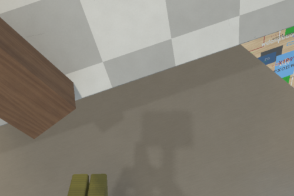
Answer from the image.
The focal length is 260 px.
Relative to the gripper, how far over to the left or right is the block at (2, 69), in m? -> Left by 0.056 metres
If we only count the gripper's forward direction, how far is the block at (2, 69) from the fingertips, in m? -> Approximately 0.060 metres
